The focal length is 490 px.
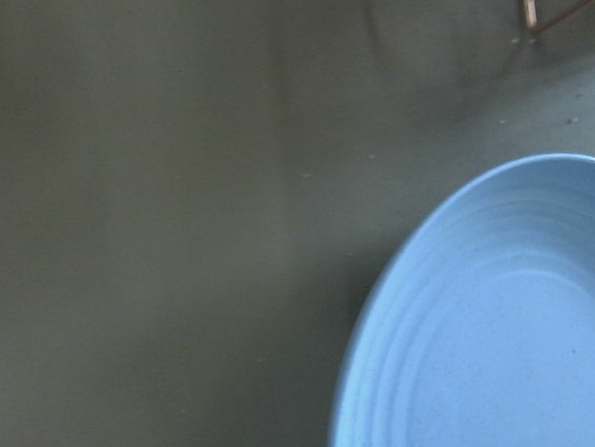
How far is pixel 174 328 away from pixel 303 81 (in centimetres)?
13.1

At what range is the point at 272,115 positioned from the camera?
0.769 feet

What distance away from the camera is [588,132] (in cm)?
28.7

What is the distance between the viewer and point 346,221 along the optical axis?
242mm

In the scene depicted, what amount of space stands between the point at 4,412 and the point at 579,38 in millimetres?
353

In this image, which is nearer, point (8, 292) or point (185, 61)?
point (8, 292)

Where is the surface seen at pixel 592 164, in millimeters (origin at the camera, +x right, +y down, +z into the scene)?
(126, -25, 211)

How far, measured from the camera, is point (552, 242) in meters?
0.23

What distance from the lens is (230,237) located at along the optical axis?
0.23 m

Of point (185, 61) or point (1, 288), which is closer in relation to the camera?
point (1, 288)

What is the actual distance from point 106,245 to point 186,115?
68mm

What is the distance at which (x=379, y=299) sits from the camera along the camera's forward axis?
0.19 metres

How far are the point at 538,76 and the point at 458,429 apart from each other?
197 millimetres

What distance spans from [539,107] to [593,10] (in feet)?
0.25

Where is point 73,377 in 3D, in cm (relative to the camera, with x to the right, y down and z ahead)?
(-9.5, 6.5, 20.8)

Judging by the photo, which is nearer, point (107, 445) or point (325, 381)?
point (107, 445)

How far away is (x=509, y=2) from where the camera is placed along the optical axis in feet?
0.91

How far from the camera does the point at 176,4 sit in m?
0.23

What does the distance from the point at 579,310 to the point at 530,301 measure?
2.8cm

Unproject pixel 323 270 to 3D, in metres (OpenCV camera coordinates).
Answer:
(0.013, 0.023, 0.238)

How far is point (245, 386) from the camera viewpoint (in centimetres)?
22.5
